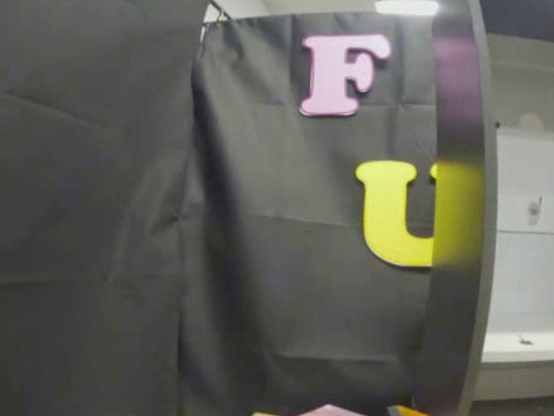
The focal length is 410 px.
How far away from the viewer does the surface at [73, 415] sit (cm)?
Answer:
73.2
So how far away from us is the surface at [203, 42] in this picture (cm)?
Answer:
135.2
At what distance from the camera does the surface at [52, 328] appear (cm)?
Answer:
73.2
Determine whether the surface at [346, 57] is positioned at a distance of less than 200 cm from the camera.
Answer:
yes
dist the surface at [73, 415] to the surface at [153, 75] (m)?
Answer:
1.052
